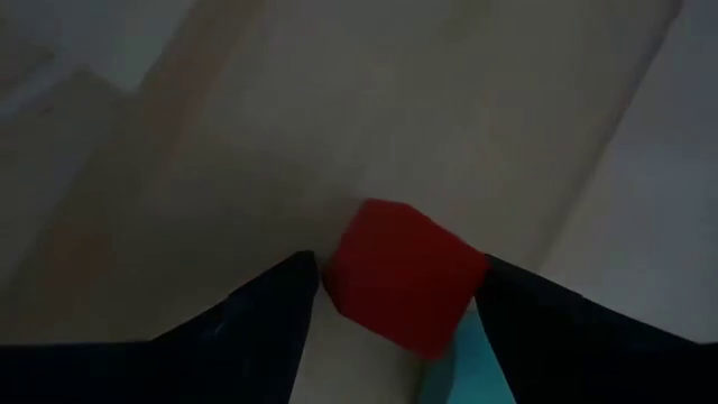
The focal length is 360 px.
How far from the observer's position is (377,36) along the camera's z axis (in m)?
0.113

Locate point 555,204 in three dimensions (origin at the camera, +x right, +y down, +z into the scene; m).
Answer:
(0.070, 0.000, 0.131)

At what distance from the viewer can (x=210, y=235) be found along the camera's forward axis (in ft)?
0.342

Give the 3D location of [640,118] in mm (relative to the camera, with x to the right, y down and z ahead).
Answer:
(106, -33, 138)

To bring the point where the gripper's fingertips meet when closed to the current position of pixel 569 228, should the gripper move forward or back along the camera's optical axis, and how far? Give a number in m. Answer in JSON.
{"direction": "forward", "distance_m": 0.023}

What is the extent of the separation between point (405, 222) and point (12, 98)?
0.344ft

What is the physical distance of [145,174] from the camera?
100mm

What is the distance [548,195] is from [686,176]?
0.215ft

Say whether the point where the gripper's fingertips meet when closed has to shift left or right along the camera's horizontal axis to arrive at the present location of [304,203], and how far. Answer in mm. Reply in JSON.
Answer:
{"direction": "left", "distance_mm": 28}

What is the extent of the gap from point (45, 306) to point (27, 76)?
2.35 inches

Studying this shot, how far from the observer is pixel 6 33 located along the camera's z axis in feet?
0.298

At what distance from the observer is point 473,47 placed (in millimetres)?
121

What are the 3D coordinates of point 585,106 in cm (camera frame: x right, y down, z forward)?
(8.1, -3.6, 13.2)

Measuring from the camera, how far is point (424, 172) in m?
0.119

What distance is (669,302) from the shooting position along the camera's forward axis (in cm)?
14.5

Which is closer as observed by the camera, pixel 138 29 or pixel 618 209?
pixel 138 29

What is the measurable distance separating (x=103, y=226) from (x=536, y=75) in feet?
0.471

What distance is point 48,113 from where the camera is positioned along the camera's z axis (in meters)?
0.094

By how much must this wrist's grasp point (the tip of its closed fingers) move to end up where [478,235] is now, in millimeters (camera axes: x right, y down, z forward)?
(29, -8, 15)

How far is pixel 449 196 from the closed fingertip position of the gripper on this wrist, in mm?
30

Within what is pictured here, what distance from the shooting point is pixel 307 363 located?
0.112 metres

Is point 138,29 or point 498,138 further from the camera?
point 498,138

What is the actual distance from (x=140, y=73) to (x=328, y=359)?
9.9cm

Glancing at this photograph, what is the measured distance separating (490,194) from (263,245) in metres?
0.077
